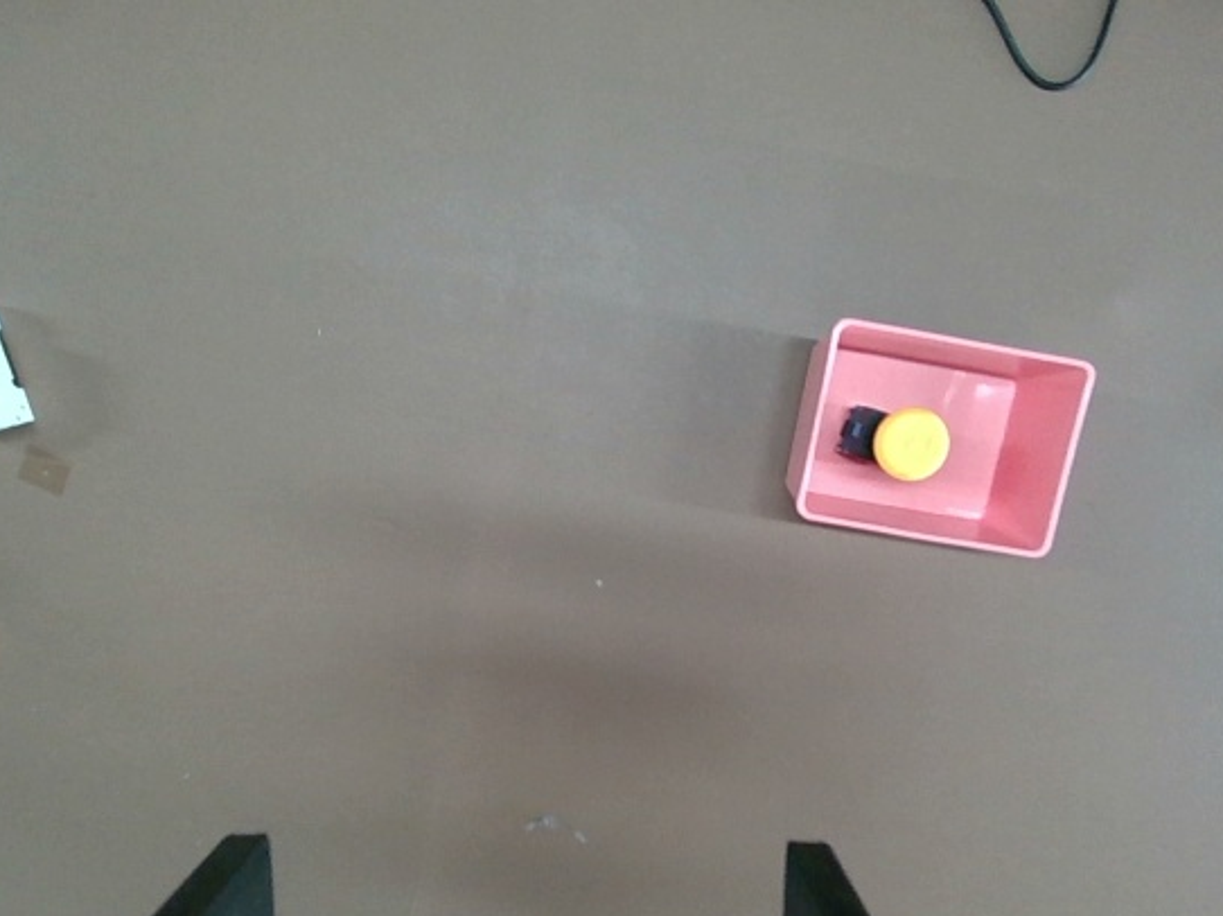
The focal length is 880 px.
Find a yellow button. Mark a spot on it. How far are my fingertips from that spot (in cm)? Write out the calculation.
Where the fingertips would meet: at (537, 862), depth ≈ 16.4 cm
Yellow button: at (912, 438), depth ≈ 45.6 cm
Ahead = object depth − fingertip depth = 45.6 − 16.4 = 29.2 cm
Right of the fingertips ≈ 17.7 cm
Down from the fingertips ≈ -11.5 cm
Distance = √(ahead² + right² + down²) = √(29.2² + 17.7² + (-11.5)²) = 36.0 cm
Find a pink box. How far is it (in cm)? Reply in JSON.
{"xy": [1012, 404], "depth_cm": 53.2}
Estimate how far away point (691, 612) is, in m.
0.560
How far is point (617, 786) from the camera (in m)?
0.581
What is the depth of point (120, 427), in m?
0.537
